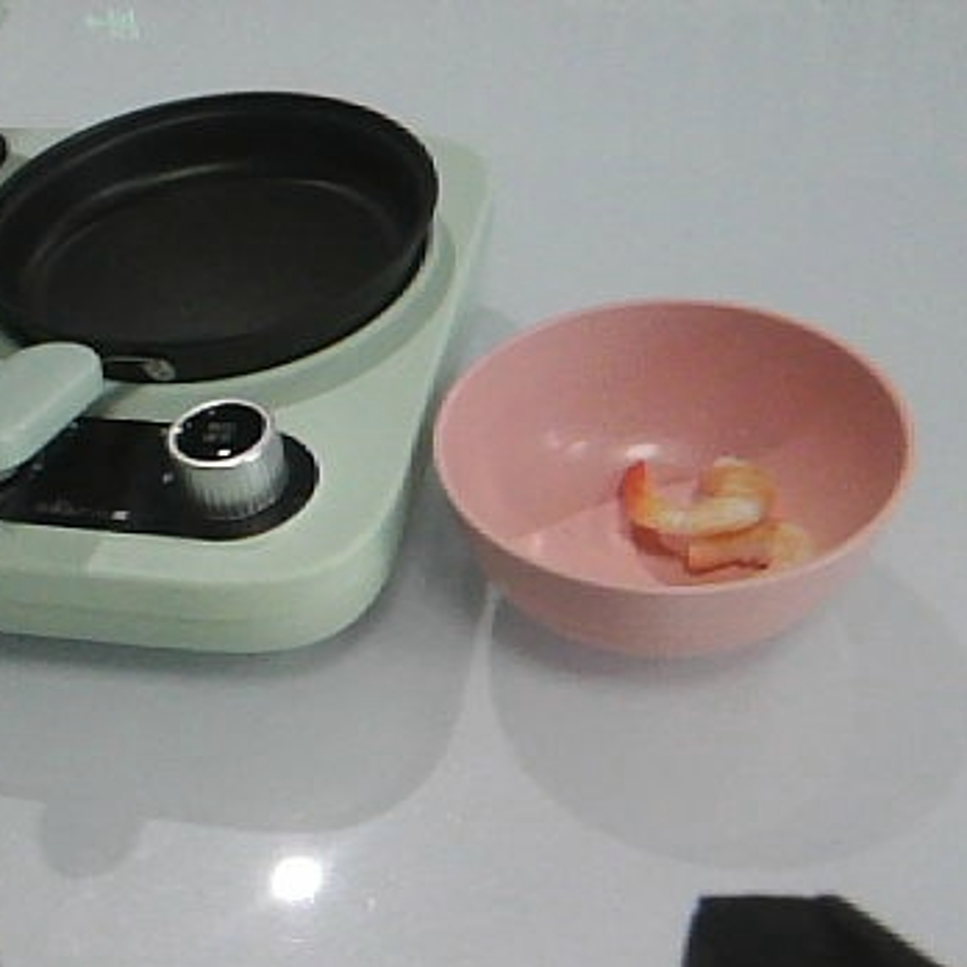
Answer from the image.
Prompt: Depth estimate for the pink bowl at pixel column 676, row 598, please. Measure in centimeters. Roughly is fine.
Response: Around 35 cm

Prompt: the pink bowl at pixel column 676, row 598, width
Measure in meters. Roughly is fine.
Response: Around 0.12 m

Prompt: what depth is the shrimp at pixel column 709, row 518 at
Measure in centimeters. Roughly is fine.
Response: Around 41 cm

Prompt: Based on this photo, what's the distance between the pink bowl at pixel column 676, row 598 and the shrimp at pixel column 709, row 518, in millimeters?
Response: Around 68 mm

